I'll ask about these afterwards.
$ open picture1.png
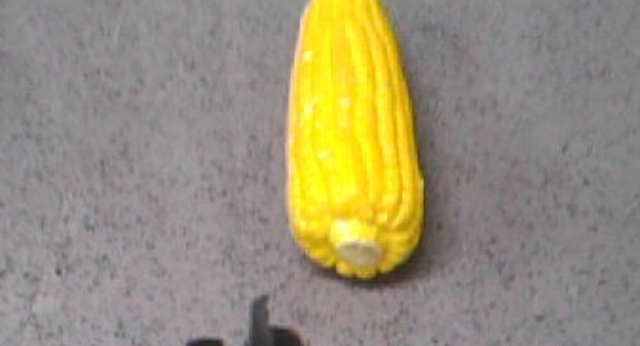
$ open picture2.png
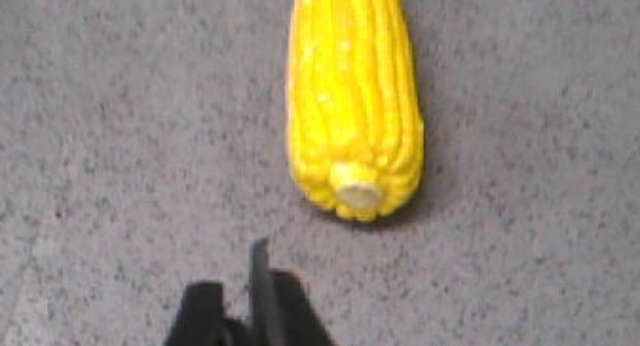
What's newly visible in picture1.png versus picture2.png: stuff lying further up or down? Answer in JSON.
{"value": "up"}
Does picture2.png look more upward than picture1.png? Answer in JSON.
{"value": "no"}
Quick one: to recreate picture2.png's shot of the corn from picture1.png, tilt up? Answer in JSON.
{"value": "no"}
